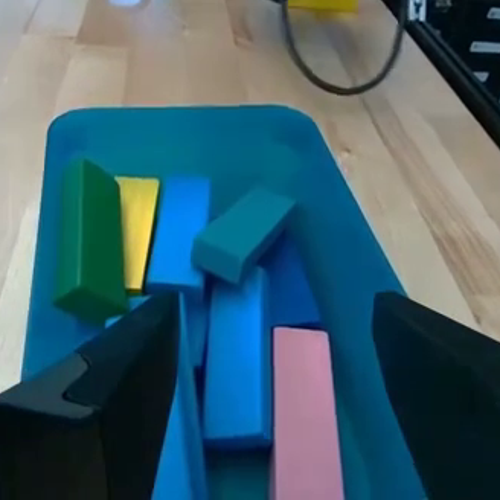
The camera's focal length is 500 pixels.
What distance separates the yellow bar at x=139, y=188 from the camera in centimetres? Digits only. 23.3
The long blue block at x=237, y=415 width in centimetres? Digits only. 2.4
i need the depth for the long blue block at x=237, y=415
(in centimetres) Digits only. 17.8
What is the real-world size of the long blue block at x=237, y=415 at its longest in centimetres? Digits only. 6.5
